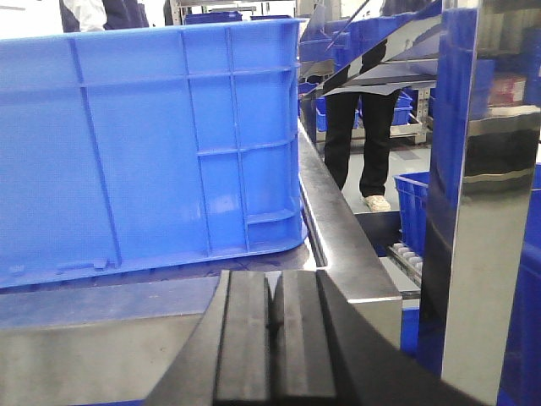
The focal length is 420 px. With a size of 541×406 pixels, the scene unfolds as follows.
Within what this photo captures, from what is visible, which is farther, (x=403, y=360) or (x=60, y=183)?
(x=60, y=183)

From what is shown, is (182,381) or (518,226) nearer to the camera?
(182,381)

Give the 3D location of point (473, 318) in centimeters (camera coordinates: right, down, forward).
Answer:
(11.4, 7.2, 24.1)

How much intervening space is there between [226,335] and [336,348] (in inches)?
0.87

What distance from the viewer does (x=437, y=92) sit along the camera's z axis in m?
0.27

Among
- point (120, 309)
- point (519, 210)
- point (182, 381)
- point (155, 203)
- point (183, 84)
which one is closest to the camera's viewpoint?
point (182, 381)

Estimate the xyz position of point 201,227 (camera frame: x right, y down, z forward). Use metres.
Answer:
(-0.052, 0.027, 0.308)

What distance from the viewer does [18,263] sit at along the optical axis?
0.30 metres

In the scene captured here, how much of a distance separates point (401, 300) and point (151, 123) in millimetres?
191

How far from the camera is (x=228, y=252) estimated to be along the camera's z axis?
0.31 metres

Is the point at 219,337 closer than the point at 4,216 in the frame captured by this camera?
Yes

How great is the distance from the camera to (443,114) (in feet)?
0.81

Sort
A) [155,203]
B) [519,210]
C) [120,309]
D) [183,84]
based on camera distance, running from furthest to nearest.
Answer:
1. [155,203]
2. [183,84]
3. [120,309]
4. [519,210]

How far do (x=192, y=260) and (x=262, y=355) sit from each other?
23.2cm

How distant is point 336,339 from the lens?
8.6 cm

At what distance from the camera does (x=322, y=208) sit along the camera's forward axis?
0.35 meters

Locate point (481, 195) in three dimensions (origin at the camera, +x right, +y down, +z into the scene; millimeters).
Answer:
(106, 2, 215)

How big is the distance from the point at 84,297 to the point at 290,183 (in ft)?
0.51

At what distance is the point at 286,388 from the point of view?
0.229ft

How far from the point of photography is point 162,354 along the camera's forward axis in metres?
0.24

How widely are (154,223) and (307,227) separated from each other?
0.391 ft

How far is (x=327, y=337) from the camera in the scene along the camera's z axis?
87 mm

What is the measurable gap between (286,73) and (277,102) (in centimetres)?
2.0
